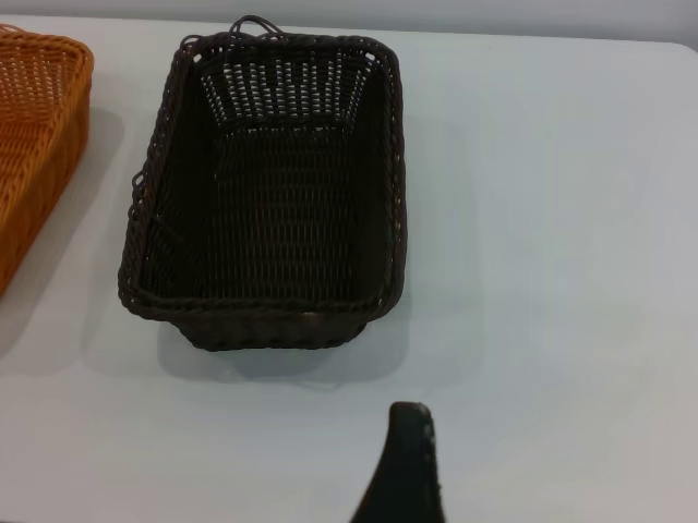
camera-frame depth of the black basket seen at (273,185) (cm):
60.6
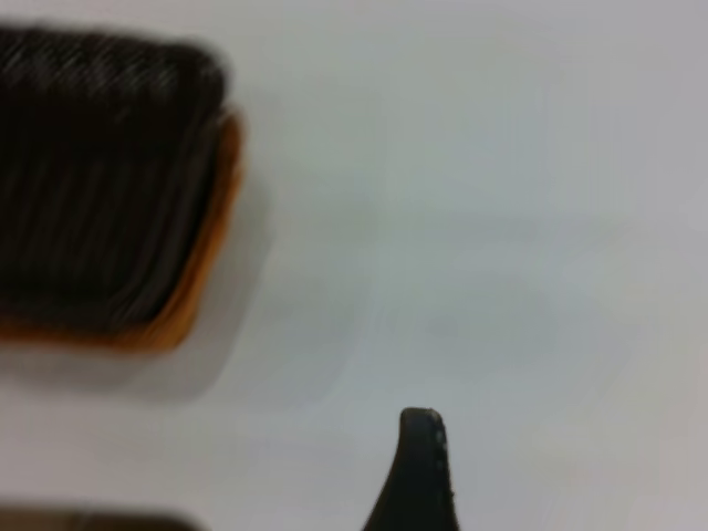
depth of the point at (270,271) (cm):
52.4
